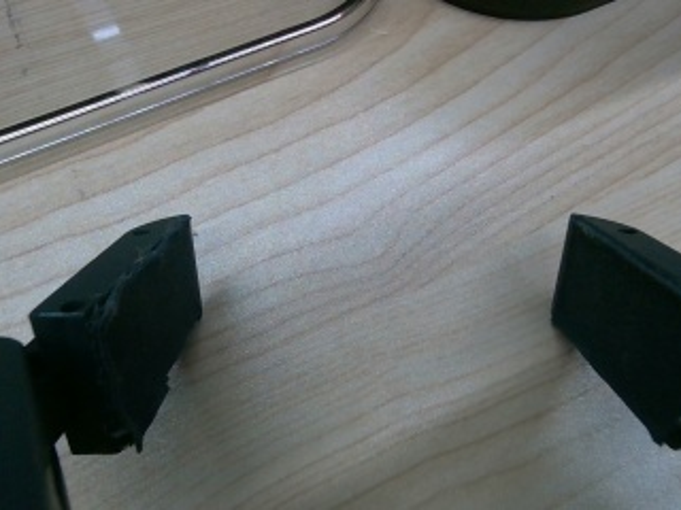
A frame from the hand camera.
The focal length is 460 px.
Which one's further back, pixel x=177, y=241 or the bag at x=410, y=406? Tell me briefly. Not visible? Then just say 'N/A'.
N/A

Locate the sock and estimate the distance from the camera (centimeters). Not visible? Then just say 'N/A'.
N/A

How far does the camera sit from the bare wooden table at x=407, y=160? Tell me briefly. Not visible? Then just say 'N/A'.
The depth is 12 cm.

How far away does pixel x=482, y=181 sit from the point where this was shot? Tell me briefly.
Estimated at 12 cm.

